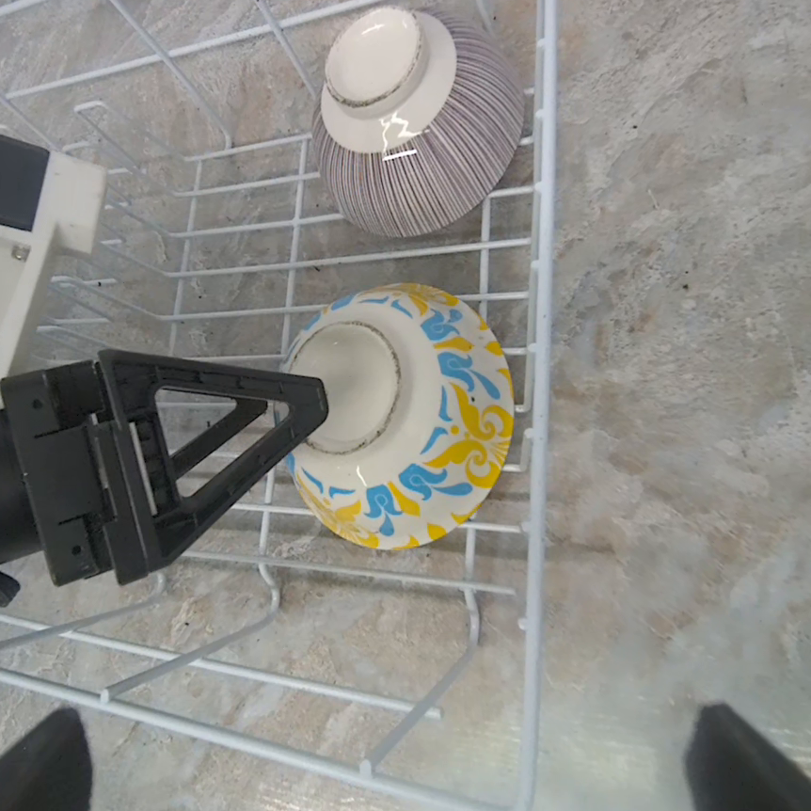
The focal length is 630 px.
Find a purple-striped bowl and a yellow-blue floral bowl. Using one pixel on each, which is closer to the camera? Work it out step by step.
Purple-striped bowl: pixel (436, 150), depth ≈ 28.3 cm
Yellow-blue floral bowl: pixel (445, 422), depth ≈ 24.4 cm
Depths: 24.4 < 28.3
Answer: yellow-blue floral bowl
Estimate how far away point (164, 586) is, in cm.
37.6
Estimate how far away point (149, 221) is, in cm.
43.4
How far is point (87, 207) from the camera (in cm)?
23.2
